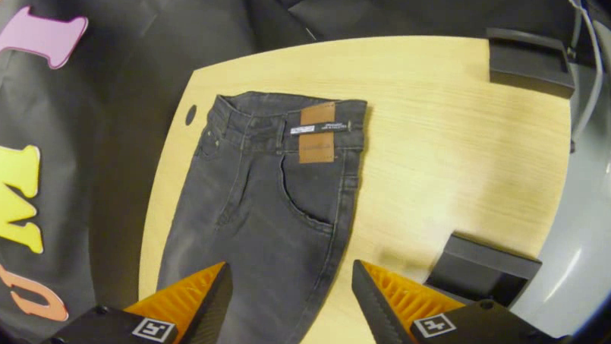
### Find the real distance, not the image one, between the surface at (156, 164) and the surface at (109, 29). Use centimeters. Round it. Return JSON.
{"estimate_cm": 44}

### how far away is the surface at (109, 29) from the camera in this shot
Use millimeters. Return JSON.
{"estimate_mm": 336}

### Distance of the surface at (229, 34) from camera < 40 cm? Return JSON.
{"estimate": false}

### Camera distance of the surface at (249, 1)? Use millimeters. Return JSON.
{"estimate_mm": 518}

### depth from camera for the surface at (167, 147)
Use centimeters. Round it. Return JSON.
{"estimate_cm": 54}

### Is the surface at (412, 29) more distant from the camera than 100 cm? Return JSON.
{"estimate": false}

